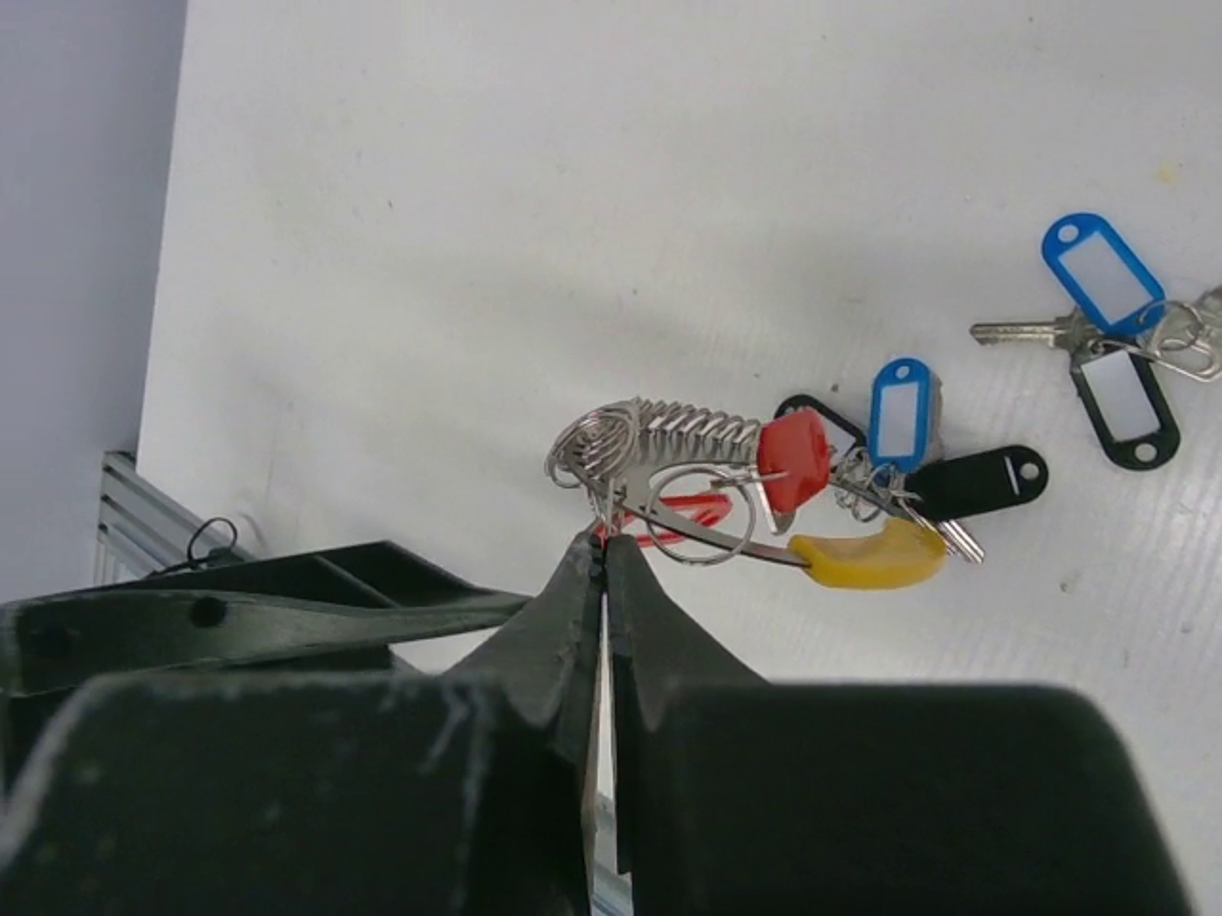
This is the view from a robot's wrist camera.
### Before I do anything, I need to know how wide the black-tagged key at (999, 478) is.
About 21 mm.

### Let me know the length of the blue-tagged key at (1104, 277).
I'd say 49 mm.

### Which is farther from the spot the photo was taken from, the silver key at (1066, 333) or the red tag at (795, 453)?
Looks like the silver key.

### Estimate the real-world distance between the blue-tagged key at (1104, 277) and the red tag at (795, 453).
It's about 148 mm.

